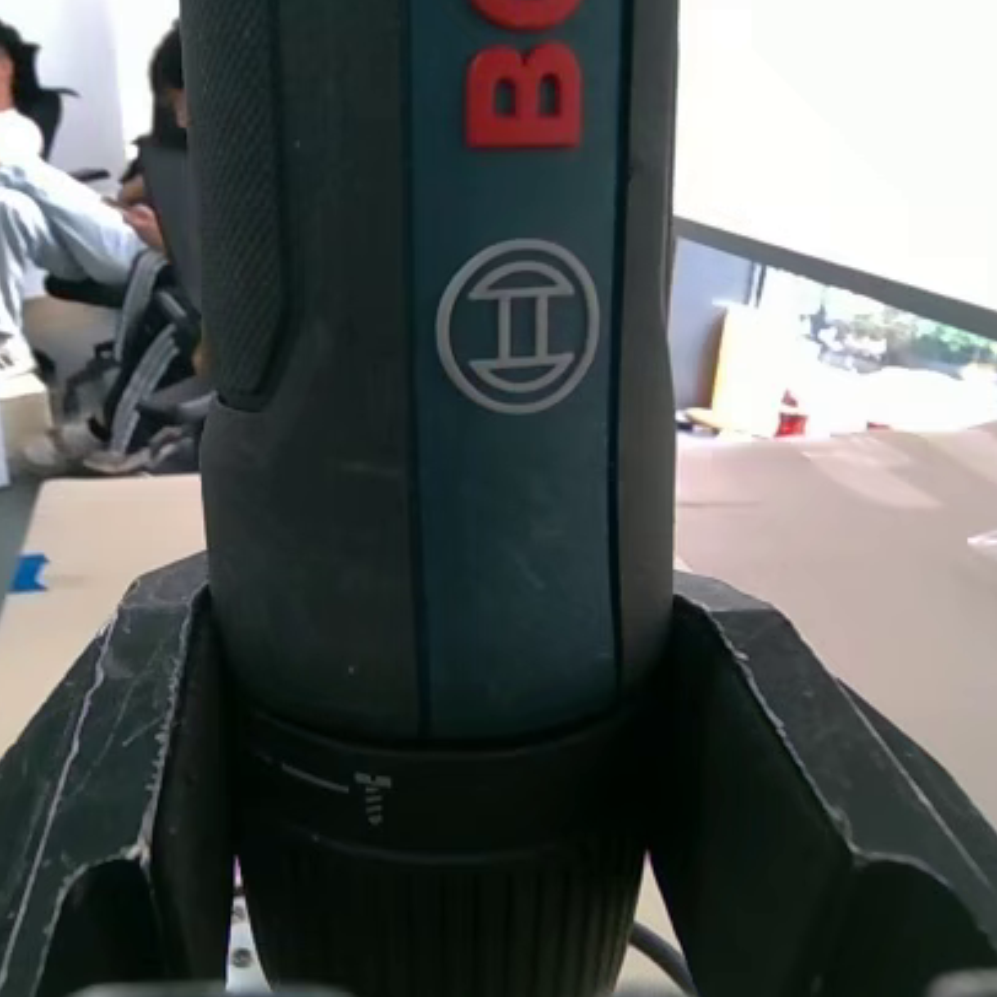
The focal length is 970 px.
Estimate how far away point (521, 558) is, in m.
0.067
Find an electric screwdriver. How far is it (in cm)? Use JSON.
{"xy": [433, 74], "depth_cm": 5.9}
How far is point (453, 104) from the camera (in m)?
0.060
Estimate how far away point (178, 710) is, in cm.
6.6
